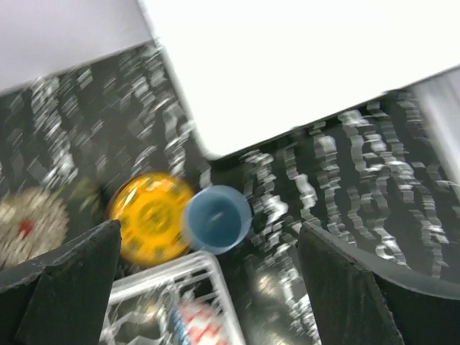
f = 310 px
I'm curious how wide the light blue cup at x=218, y=215 is. Use metres. Just the number.
=> 0.084
Could you work out the distance between the yellow plate at x=147, y=206 and the light blue cup at x=218, y=215 in metres? Just the number.
=> 0.115
What's the depth to the yellow plate at x=147, y=206 in metres? Just the number.
=> 0.495
Please tell me the depth of the light blue cup at x=218, y=215 as seen from the camera. Use metres. Just the number.
=> 0.470
